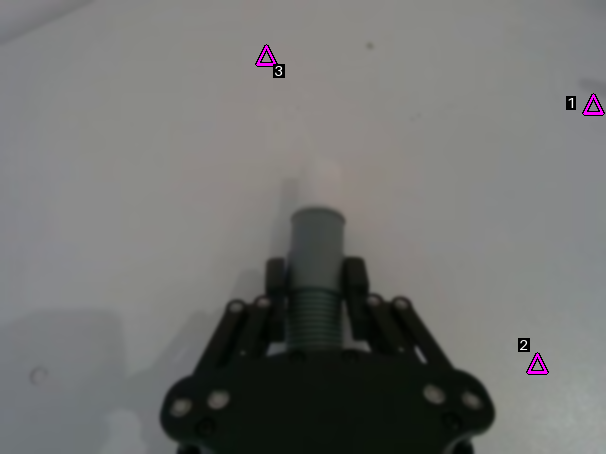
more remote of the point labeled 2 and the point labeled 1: the point labeled 1
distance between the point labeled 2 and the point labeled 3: 25.3 centimetres
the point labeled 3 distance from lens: 27.1 centimetres
